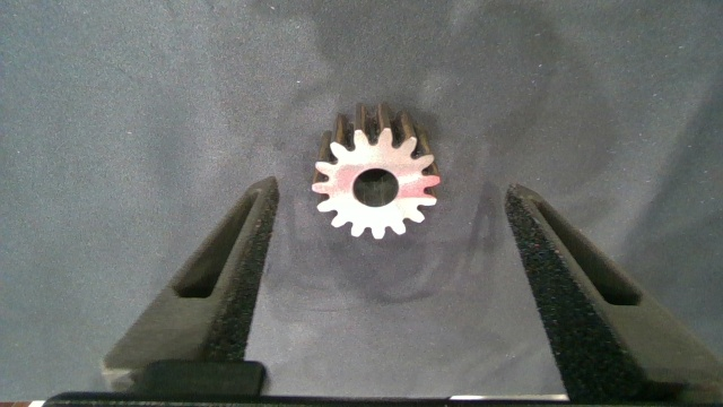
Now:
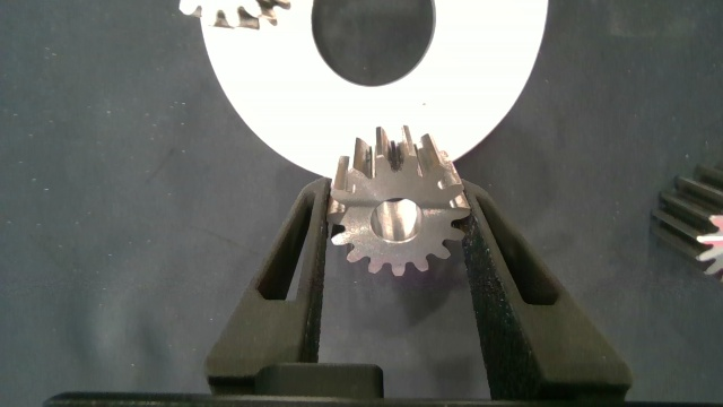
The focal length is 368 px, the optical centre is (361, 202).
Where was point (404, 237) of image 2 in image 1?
moved
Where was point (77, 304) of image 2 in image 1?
[173, 102]
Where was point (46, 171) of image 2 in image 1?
out of view
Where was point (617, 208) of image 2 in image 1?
out of view
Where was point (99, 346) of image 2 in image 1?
[189, 179]
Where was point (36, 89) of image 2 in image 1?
out of view
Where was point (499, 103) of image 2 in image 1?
out of view
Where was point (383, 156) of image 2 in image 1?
moved
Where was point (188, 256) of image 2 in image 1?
[387, 51]
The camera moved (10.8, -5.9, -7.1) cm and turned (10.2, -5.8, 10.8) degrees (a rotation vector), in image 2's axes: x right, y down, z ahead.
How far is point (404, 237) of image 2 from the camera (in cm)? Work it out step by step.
Same point in image 1: it moved, so can't triangulate
Estimated depth ≈ 11.1 cm
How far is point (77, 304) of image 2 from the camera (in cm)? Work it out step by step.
Same point in image 1: (173, 102)
Lens distortion: small
With the camera's turn undone = (173, 102) rotated by (-10.2, 5.8, -10.8) degrees = (213, 203)
Shift in x = 213 - 77 = 136 px
Pixels from centre = 213 - 361 = -148 px
Depth = (focal length × move right - pixels from centre × move ahead) / shift = (368 × 10.8 - (-148) × (-7.1)) / 136 = (3974.4 - 1050.8) / 136 = 2923.6 / 136 = 21.5 cm
